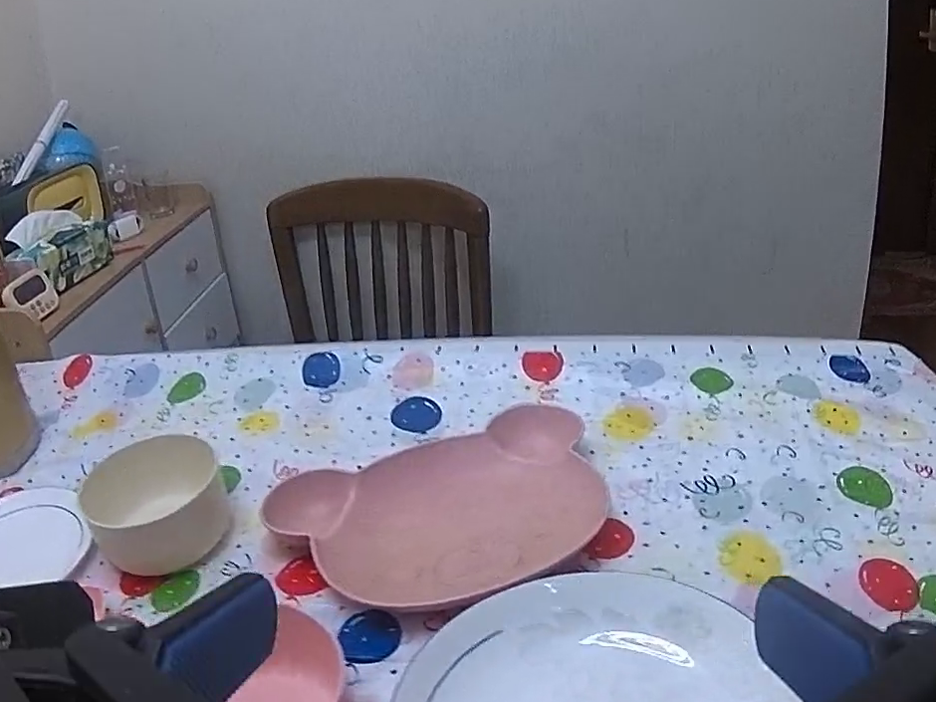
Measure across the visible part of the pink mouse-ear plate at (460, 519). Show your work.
True span ~ 20.0 cm
Edges: (316, 561), (596, 472)
Span in pixels = sqrt((596 - 316)**2 + (561 - 472)**2) = 294 px
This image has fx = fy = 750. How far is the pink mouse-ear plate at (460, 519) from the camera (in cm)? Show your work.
Distance from the camera = focal length * true span / span in pixels = 750 * 20.0 / 294 = 51.0 cm
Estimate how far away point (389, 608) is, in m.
0.413
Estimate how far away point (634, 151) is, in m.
1.286
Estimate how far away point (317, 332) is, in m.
1.472
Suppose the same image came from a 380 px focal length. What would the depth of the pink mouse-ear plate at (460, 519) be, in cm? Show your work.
Distance from the camera = focal length * true span / span in pixels = 380 * 20.0 / 294 = 25.9 cm
